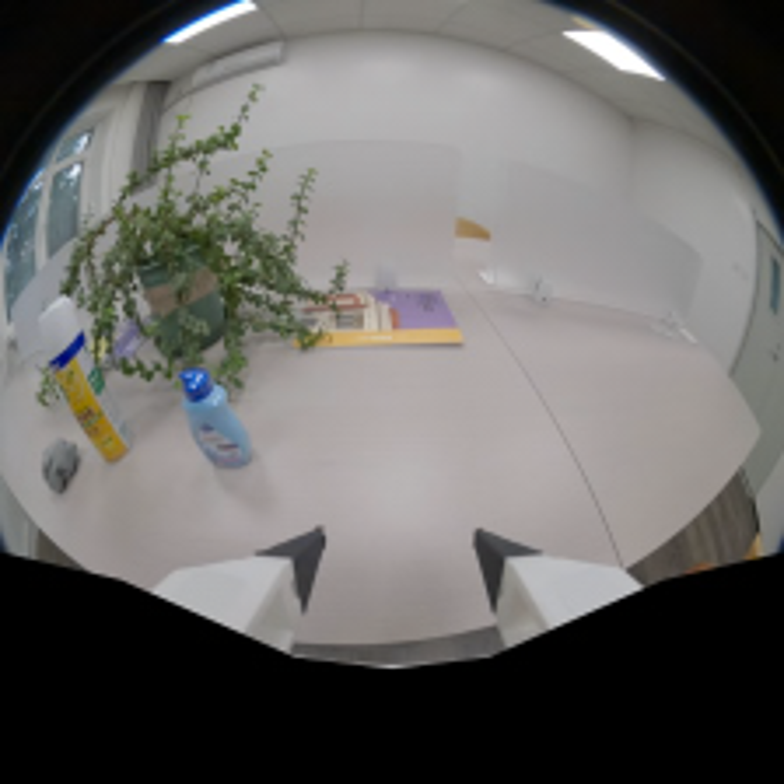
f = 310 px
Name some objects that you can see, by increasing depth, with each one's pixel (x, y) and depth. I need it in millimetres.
1. blue bottle: [215, 428], 236 mm
2. purple and yellow book: [358, 316], 501 mm

